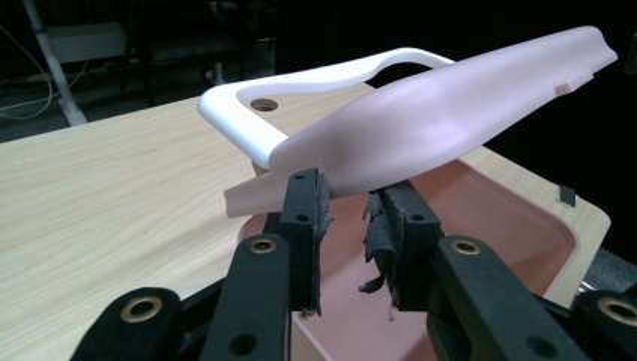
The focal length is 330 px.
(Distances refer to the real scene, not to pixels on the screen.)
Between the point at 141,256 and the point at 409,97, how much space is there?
326mm

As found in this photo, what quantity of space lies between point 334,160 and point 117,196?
1.221 ft

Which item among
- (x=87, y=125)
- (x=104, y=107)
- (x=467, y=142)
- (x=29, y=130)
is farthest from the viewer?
(x=104, y=107)

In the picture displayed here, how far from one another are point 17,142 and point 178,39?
98.5 centimetres

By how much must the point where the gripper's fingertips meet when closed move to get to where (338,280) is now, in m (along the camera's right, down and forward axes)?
(0.012, 0.097, 0.223)

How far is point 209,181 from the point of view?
421 millimetres

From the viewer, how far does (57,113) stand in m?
1.516

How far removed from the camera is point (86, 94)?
165.8cm

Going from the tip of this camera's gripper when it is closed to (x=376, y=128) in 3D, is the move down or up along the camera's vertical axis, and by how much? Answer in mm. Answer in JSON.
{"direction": "up", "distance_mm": 21}

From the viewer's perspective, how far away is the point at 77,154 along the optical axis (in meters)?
0.428

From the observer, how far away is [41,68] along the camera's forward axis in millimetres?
1584

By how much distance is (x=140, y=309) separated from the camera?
0.192 ft

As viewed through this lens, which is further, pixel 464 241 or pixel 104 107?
pixel 104 107

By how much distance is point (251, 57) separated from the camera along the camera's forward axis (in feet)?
7.617

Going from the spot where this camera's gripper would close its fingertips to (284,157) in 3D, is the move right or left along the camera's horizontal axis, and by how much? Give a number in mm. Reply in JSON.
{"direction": "left", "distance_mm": 23}

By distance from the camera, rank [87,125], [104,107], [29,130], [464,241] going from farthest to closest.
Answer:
1. [104,107]
2. [29,130]
3. [87,125]
4. [464,241]

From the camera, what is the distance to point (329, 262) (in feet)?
1.148

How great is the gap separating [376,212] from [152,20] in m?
1.332

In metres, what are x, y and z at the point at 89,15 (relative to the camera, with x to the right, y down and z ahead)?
(-1.113, -0.802, 1.578)

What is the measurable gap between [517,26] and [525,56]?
3.257ft

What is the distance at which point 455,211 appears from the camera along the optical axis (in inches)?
12.54

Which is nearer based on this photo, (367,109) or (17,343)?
(367,109)

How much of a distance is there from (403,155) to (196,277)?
0.286 metres

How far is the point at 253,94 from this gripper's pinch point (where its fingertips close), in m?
0.118

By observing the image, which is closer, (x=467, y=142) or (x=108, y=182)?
(x=467, y=142)

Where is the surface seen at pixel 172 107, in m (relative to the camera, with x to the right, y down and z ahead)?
(-0.244, -0.122, 0.547)

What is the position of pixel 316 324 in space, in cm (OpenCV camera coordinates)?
(-0.1, 13.2, 29.7)
